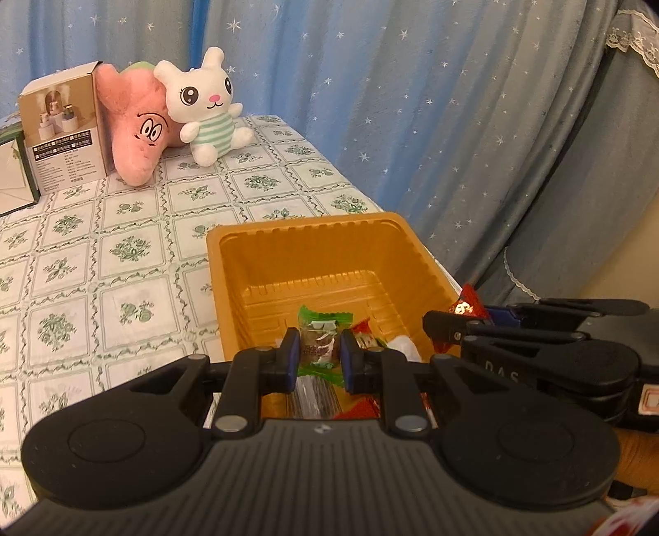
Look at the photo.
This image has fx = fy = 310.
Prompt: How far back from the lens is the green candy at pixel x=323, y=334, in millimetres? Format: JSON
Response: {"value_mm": 148}

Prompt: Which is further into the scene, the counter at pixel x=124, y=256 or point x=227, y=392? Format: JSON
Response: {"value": "counter at pixel x=124, y=256"}

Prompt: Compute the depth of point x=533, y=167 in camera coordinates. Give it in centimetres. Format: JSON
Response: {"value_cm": 91.6}

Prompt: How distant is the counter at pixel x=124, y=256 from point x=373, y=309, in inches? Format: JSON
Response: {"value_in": 11.7}

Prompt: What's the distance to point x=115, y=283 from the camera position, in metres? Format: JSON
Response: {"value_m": 0.284}

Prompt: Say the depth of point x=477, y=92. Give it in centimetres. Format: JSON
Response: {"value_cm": 77.9}

